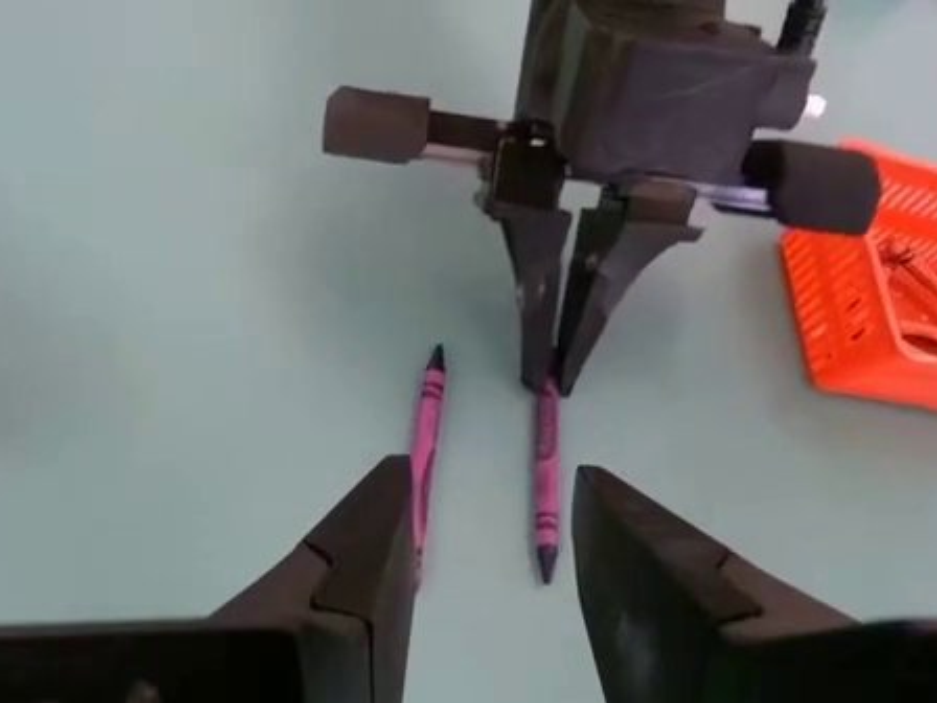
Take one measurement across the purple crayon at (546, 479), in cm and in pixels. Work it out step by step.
True span ~ 7.6 cm
Edges: (546, 381), (546, 582)
Span in the image = 582 - 381 = 201 px
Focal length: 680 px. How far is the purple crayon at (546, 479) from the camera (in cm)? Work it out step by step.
Depth = focal length * true span / span in the image = 680 * 7.6 / 201 = 25.7 cm
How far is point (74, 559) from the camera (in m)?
0.198
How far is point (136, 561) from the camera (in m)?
0.203
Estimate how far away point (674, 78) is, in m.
0.167
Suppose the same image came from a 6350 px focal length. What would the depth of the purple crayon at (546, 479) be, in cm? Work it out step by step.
Depth = focal length * true span / span in the image = 6350 * 7.6 / 201 = 240.1 cm
